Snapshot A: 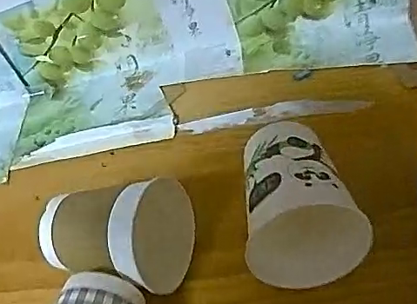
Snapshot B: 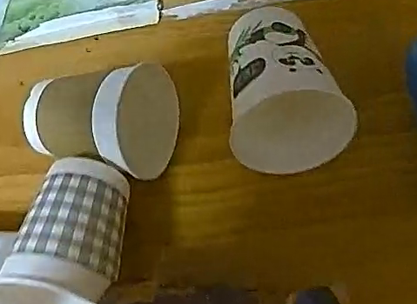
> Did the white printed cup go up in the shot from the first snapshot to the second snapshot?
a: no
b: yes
b: yes
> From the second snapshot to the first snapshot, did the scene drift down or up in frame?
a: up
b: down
b: down
